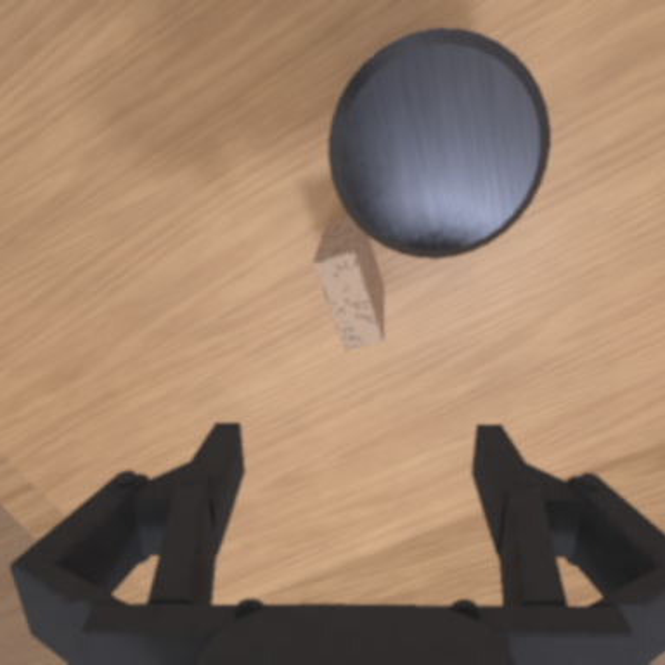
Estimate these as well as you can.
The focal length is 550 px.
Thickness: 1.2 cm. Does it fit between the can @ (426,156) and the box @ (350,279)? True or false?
true

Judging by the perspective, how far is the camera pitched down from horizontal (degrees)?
63

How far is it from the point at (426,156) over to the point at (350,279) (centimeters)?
8.3

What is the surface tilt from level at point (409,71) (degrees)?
0

